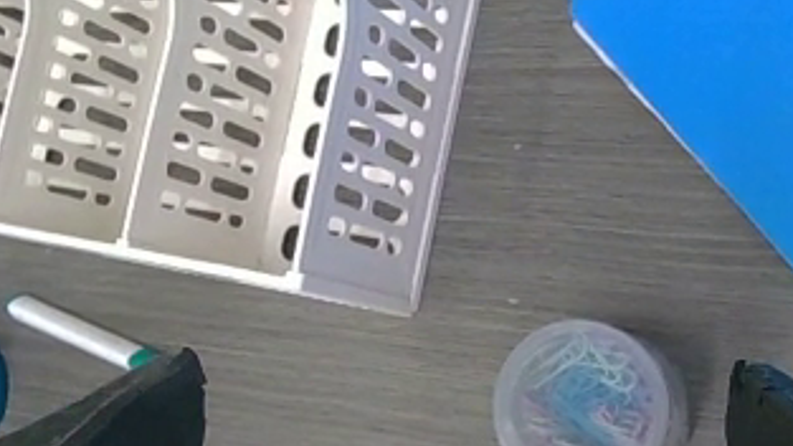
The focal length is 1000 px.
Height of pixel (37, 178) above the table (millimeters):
62
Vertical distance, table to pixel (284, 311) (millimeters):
0
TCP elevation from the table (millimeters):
236
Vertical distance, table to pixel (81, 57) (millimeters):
53
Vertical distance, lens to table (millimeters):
373
